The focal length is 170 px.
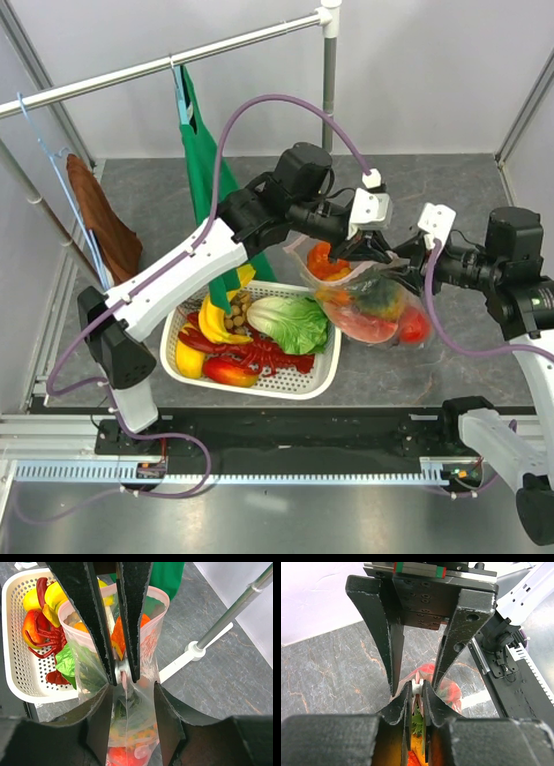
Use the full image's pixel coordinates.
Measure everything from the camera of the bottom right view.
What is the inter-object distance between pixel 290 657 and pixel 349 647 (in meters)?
0.238

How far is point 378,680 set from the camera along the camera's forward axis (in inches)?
20.49

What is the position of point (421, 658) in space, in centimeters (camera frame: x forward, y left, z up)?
(52.7, -0.5, 2.0)

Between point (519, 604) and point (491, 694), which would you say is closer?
point (519, 604)

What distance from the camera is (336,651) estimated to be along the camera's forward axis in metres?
0.590

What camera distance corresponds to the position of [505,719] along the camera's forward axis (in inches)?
1.32

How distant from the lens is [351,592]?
9.7 cm

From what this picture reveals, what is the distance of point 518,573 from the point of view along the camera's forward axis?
0.606 meters

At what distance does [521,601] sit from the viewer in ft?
1.080

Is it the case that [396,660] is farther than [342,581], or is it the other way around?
[342,581]

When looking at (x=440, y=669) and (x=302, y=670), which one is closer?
(x=440, y=669)

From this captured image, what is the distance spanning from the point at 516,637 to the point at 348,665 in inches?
21.37

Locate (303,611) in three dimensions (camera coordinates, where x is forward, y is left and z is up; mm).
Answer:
(576, 408, 186)

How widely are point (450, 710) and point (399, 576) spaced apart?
7.9 cm

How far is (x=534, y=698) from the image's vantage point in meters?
0.429

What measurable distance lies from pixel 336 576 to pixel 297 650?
0.320 m

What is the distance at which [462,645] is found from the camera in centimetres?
12.7
